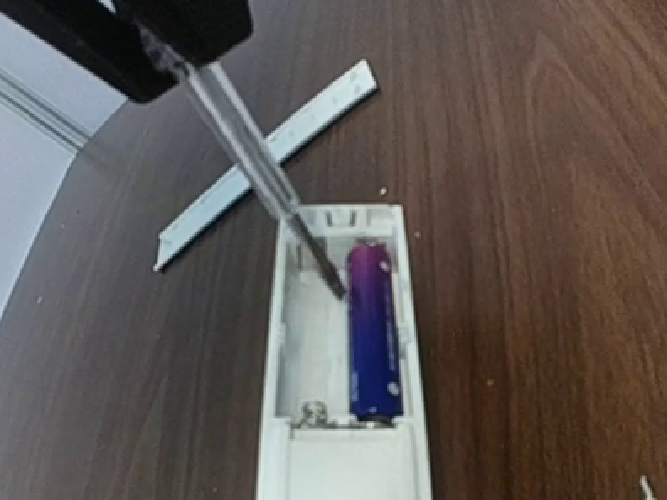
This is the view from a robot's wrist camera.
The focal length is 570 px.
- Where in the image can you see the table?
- (x=595, y=145)
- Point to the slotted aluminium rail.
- no slotted aluminium rail in this image
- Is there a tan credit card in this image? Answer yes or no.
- no
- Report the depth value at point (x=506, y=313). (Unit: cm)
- 13.5 cm
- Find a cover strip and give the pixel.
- (x=325, y=110)
